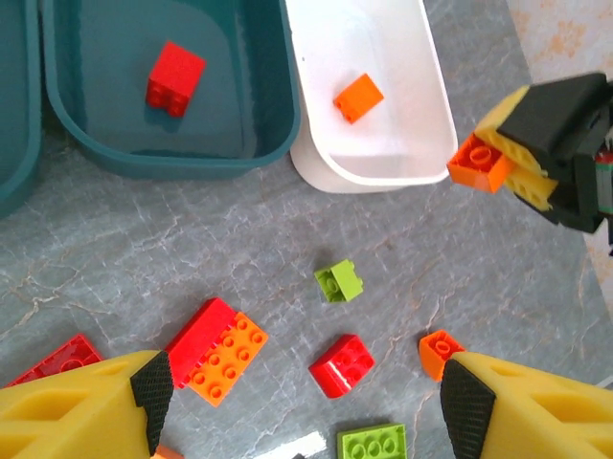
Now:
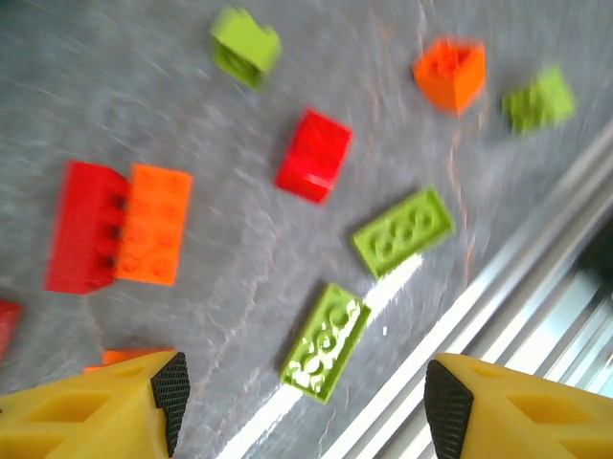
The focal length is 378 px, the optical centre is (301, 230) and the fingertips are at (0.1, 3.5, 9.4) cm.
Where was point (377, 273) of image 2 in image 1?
out of view
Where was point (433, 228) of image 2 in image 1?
[391, 455]
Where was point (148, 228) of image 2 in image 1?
[225, 357]
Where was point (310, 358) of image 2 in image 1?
out of view
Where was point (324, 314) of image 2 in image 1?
out of view
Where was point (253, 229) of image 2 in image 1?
[281, 393]
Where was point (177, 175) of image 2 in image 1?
[260, 332]
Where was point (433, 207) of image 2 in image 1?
[397, 440]
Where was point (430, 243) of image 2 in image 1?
out of view
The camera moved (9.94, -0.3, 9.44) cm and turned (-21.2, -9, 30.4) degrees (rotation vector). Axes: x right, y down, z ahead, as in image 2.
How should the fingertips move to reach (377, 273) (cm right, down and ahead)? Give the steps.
Same point in image 1: out of view, so can't triangulate
Depth by eye ≈ 23.4 cm
Right of the camera = (x − centre x) × depth ÷ focal length = (377 − 301) × 23.4 ÷ 378 = 4.7 cm
Down from the camera = (y − centre y) × depth ÷ focal length = (273 − 230) × 23.4 ÷ 378 = 2.7 cm
Offset = (right, down, depth) − fingertips = (4.7, 2.7, 23.4) − (0.1, 3.5, 9.4) = (4.6, -0.8, 14.0) cm
Would closing now pinch that exact spot? no
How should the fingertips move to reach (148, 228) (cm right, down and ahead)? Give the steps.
Same point in image 1: (225, 357)
Lens distortion: small
With the camera's turn undone = (225, 357) rotated by (21.2, 9, -30.4) degrees = (320, 222)
Disparity in x = 320 − 148 = 172 px
Pixels from centre = 320 − 301 = 19 px
Depth = (focal length × move right − pixels from centre × move ahead) ÷ disparity = (378 × 9.94 − 19 × 9.44) ÷ 172 = (3757.32 − 179.36) ÷ 172 = 3577.96 ÷ 172 = 20.8 cm
Right of the camera = (x − centre x) × depth ÷ focal length = (148 − 301) × 20.8 ÷ 378 = -8.4 cm
Down from the camera = (y − centre y) × depth ÷ focal length = (228 − 230) × 20.8 ÷ 378 = -0.1 cm
Offset = (right, down, depth) − fingertips = (-8.4, -0.1, 20.8) − (0.1, 3.5, 9.4) = (-8.5, -3.6, 11.4) cm
Would closing now pinch that exact spot? no
